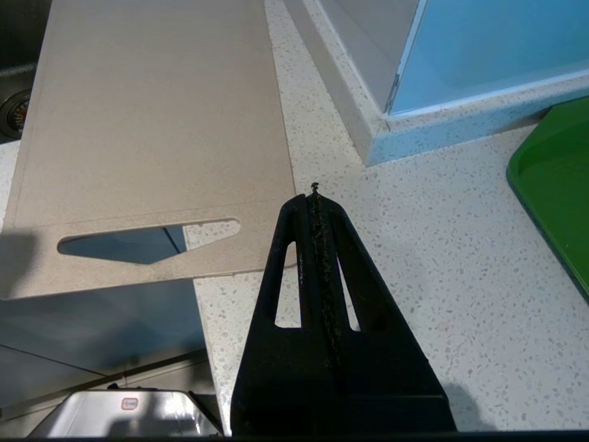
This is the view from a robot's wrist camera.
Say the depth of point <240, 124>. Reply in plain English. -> From the viewpoint of this photo, point <240, 124> is 337mm away.
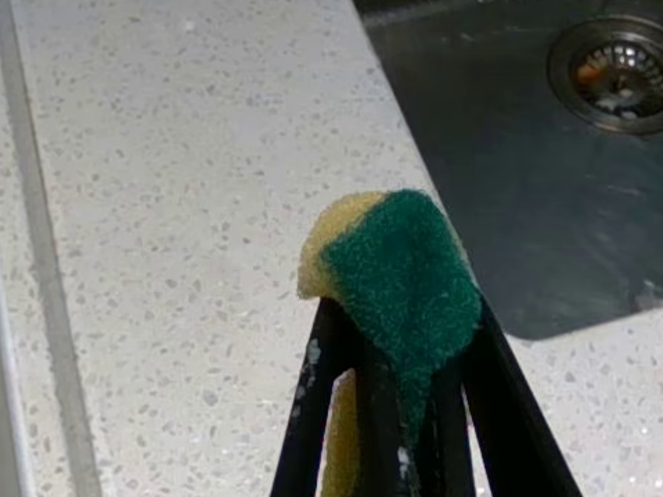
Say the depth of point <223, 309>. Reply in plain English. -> From the viewpoint of this photo, point <223, 309> is 355mm away.
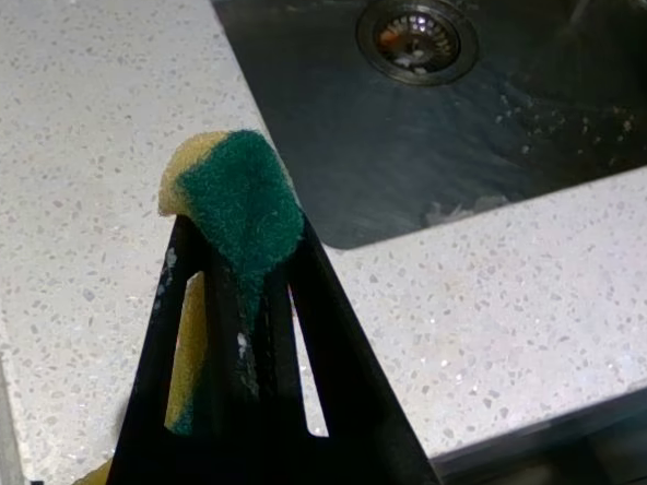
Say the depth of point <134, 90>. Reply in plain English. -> From the viewpoint of this photo, point <134, 90> is 380mm away.
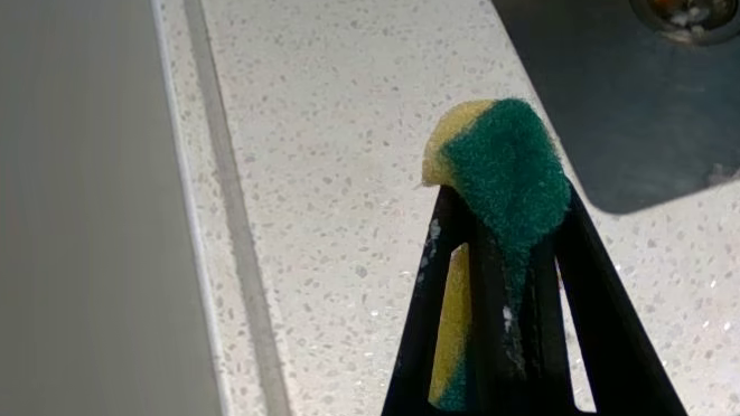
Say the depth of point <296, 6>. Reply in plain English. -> From the viewpoint of this photo, point <296, 6> is 423mm away.
